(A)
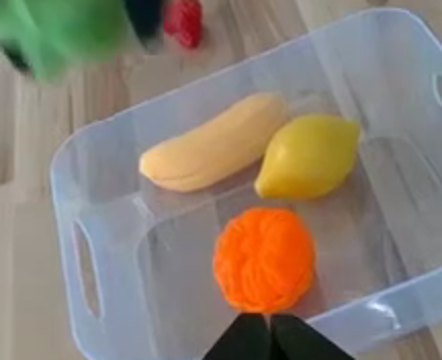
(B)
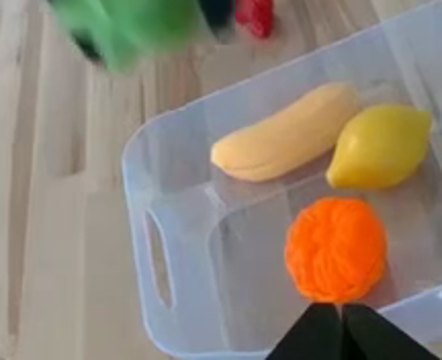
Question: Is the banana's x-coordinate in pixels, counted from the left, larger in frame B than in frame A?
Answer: yes

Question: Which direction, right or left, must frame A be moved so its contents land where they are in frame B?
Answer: right

